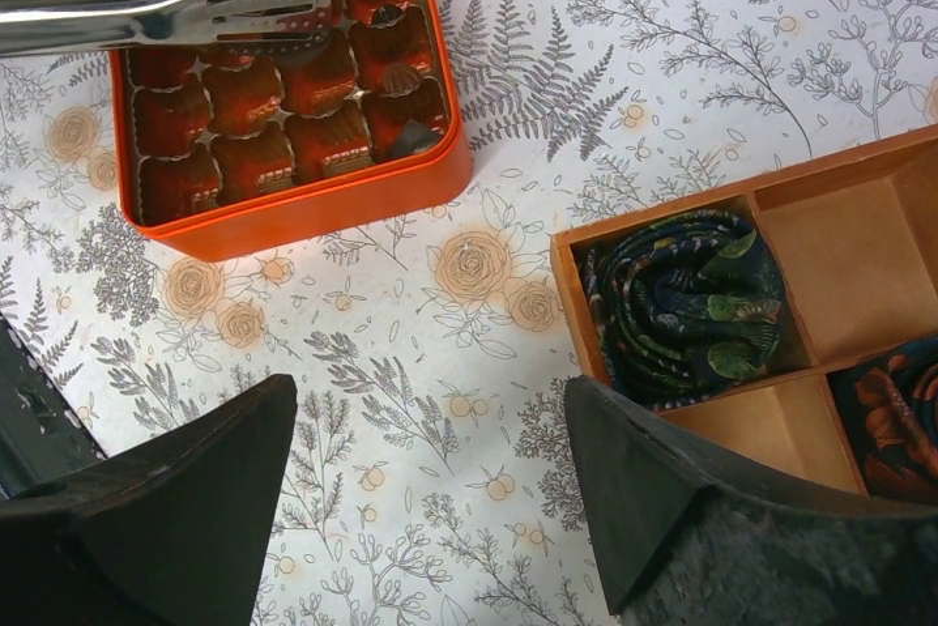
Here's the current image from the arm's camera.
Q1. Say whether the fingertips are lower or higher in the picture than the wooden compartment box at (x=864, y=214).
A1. lower

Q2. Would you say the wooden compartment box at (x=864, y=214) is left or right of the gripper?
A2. right

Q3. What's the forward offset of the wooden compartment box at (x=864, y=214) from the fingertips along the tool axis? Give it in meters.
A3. 0.140

